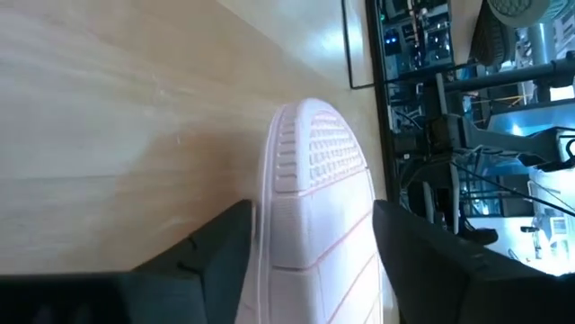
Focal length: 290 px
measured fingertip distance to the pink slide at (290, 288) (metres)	0.03
